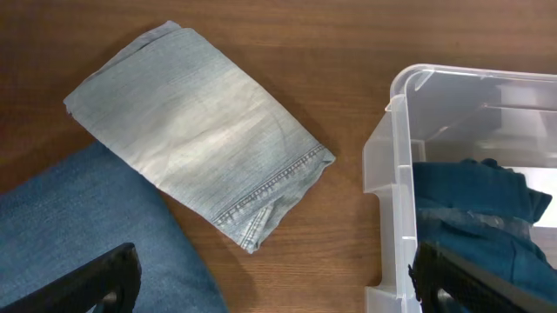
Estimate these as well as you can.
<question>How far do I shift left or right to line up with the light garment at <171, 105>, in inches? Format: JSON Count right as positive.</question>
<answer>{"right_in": -4.5}</answer>
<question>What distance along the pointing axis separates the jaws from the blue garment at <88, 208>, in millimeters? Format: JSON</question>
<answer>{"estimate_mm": 149}</answer>
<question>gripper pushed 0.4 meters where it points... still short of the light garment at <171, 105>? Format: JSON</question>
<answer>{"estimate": false}</answer>
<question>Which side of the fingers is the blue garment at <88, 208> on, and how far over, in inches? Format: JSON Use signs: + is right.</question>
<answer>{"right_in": -7.2}</answer>
